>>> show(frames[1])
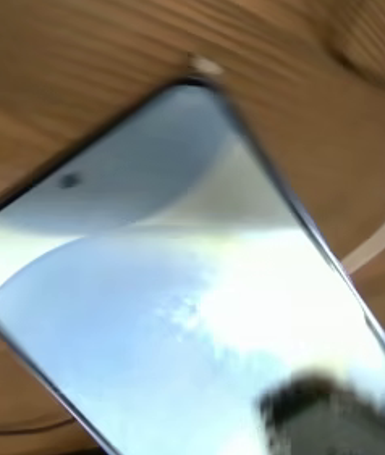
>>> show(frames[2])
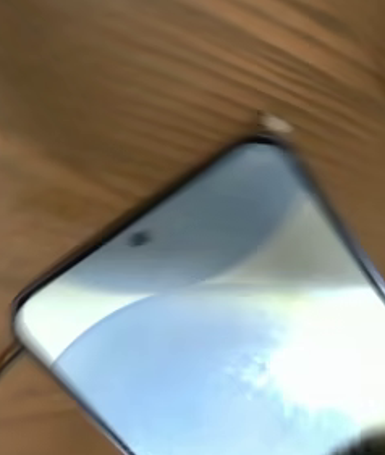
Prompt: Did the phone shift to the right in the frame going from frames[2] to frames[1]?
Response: no

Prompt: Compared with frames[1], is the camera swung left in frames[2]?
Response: yes

